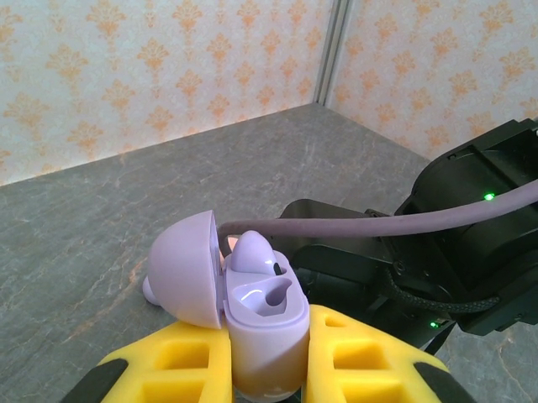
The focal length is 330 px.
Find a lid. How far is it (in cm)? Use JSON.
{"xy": [183, 272], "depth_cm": 7.0}
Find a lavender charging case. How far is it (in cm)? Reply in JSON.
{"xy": [261, 304], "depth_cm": 8.2}
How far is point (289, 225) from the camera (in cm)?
14.8
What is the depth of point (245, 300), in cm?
7.9
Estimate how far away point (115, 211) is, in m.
0.49
